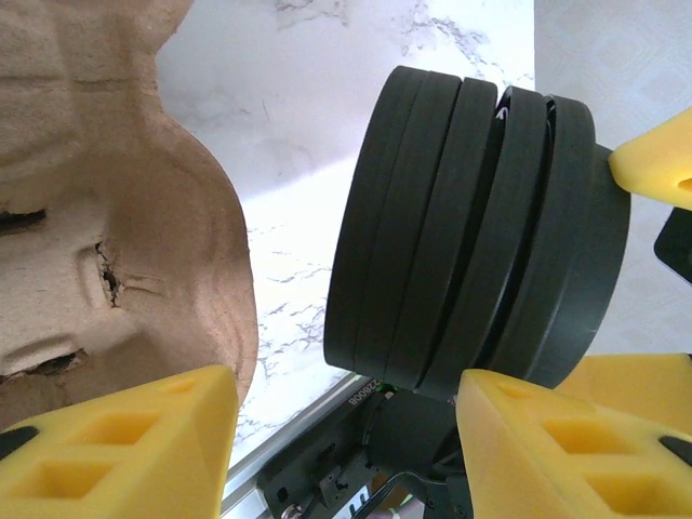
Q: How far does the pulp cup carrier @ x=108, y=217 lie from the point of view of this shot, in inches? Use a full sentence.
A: Relative to the camera, the pulp cup carrier @ x=108, y=217 sits at a depth of 5.0 inches.
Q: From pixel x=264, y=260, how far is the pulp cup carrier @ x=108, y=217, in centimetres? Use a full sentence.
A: The segment joining pixel x=264, y=260 and the pulp cup carrier @ x=108, y=217 has a length of 9.5 centimetres.
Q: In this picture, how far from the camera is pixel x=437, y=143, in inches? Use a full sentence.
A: The camera sees pixel x=437, y=143 at a depth of 3.8 inches.
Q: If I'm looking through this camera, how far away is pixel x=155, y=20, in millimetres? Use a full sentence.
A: From the viewpoint of this photo, pixel x=155, y=20 is 92 millimetres away.
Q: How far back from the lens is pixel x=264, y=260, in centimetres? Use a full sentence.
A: Pixel x=264, y=260 appears at a camera distance of 21.7 centimetres.
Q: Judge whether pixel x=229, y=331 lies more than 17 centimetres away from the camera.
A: nope
